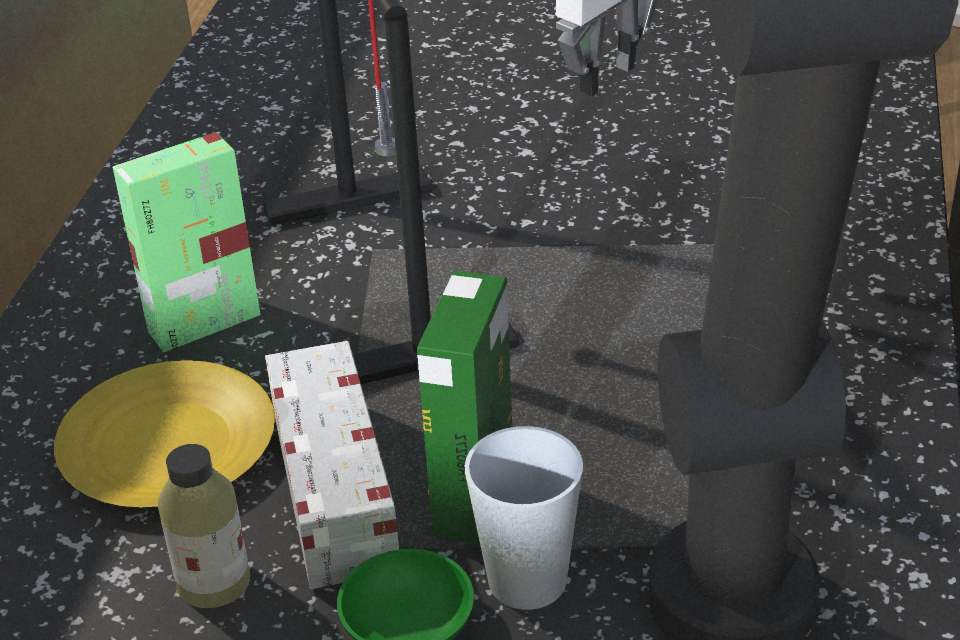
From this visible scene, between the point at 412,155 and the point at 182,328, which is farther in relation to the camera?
the point at 182,328

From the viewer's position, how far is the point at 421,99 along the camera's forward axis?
5.558 ft

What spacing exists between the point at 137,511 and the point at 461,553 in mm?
254

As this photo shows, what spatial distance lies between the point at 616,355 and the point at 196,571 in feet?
1.350

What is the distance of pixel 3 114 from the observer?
164.2 centimetres

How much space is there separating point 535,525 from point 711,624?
13.4 centimetres

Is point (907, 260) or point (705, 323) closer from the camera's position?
point (705, 323)

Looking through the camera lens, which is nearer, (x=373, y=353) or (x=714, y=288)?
(x=714, y=288)

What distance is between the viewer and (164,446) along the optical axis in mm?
1268

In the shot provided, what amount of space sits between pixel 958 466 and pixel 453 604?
0.407m

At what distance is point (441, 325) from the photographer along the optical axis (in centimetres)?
108.6

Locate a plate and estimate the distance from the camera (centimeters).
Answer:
(156, 420), 129.3 centimeters

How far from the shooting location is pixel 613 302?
139.5cm

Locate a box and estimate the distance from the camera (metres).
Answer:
(188, 240), 1.322 metres

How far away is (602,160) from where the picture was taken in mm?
1584

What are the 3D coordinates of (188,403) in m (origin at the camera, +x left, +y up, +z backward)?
(0.240, -0.069, -1.308)

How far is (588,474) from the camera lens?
122.4 cm

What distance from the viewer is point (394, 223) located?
1511mm

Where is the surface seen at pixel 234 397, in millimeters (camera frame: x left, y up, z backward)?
(200, -63, -1300)
